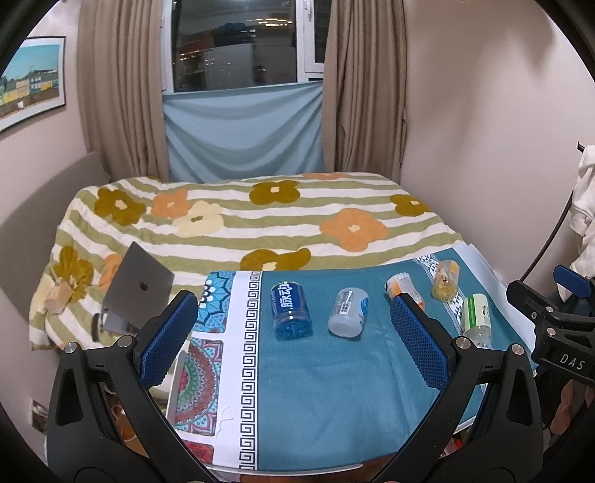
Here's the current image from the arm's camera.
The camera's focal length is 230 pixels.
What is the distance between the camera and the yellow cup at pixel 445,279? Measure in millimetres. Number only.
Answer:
385
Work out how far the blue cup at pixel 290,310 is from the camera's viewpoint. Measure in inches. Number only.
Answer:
13.7
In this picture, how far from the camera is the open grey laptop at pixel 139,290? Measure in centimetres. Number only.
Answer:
55.6
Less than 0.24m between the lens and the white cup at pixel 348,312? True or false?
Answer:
False.
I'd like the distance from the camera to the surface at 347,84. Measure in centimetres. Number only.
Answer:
120.4
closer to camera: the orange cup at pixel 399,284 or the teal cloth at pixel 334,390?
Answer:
teal cloth
